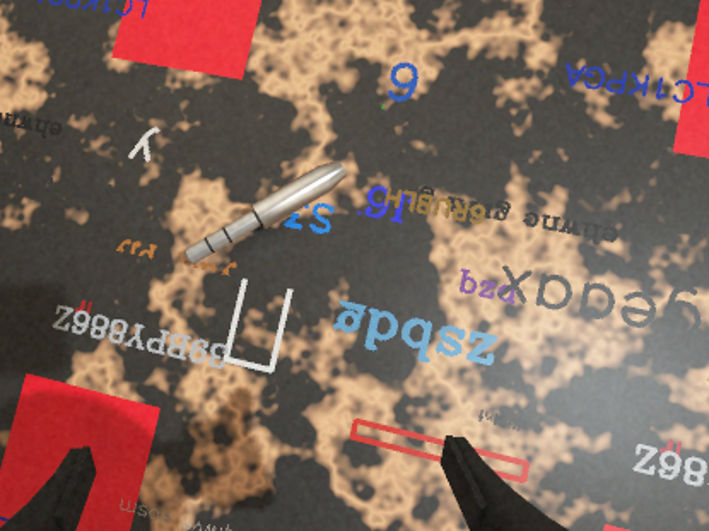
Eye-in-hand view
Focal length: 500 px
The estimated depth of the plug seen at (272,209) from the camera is 177 mm.
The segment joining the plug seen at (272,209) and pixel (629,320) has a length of 128 mm.
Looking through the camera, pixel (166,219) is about 182 mm away.
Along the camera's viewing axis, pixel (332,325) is 181 mm out.
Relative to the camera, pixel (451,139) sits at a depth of 199 mm.
